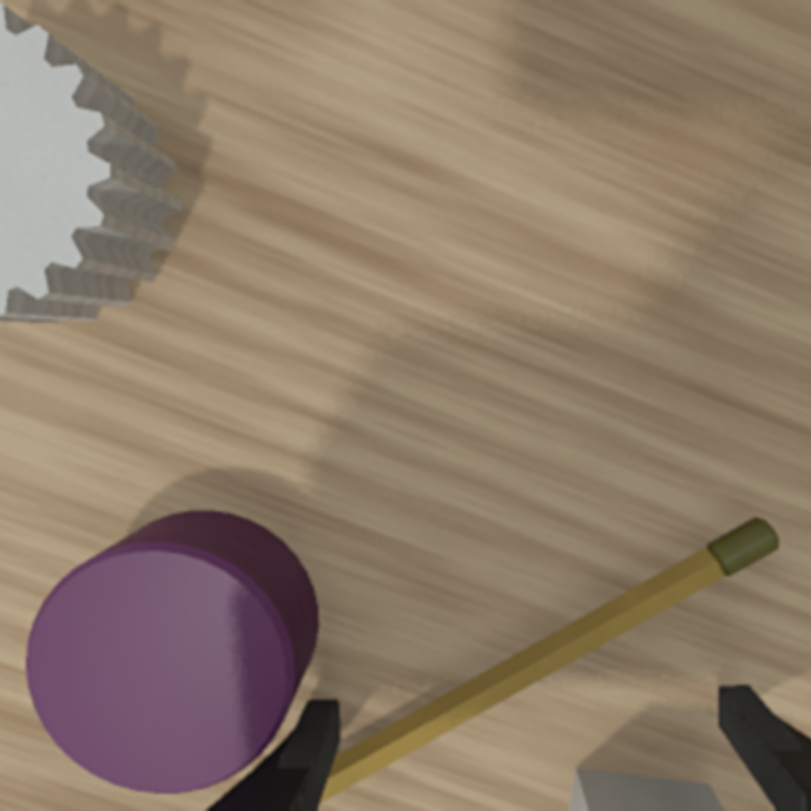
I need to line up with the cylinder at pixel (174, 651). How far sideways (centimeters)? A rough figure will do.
6 left
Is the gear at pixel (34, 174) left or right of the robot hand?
left
